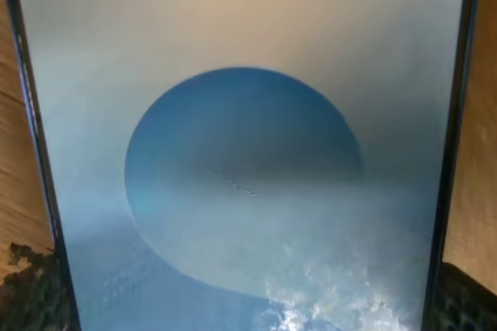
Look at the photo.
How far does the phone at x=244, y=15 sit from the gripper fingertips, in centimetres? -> 5.7 cm
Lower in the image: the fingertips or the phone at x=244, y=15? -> the fingertips
